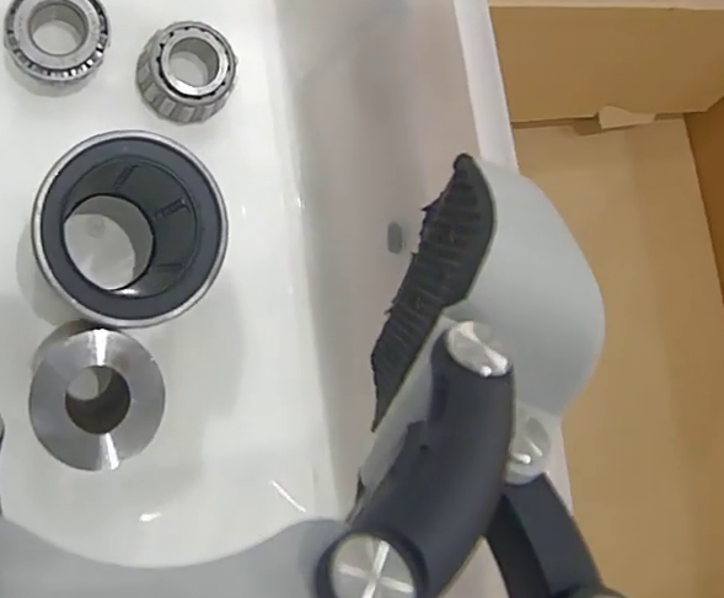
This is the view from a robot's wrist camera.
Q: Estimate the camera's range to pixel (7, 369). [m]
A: 0.188m
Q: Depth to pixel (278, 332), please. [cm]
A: 23.5cm
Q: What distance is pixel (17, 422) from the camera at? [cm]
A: 19.1cm
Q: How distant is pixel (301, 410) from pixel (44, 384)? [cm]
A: 10.9cm
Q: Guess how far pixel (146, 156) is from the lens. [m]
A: 0.149m
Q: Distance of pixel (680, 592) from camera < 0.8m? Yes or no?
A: yes
